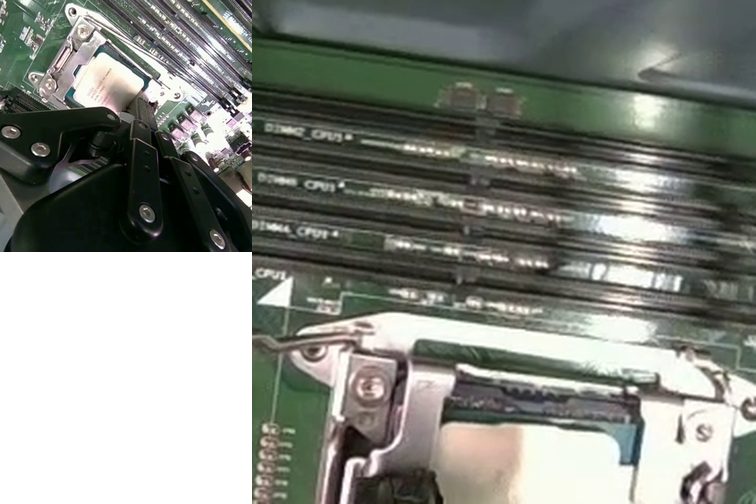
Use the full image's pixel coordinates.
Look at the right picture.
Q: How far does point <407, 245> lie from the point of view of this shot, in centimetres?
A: In this image, the depth of point <407, 245> is roughly 17 centimetres.
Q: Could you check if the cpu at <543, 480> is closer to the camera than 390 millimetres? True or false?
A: true
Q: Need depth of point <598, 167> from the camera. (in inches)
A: From where the picture was taken, point <598, 167> is about 7 inches away.
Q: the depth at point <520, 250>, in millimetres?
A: Point <520, 250> appears at a camera distance of 176 millimetres.
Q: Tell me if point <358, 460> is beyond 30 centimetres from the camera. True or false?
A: false
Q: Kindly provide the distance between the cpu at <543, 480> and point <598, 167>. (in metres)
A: The straight-line distance between the cpu at <543, 480> and point <598, 167> is 0.07 metres.
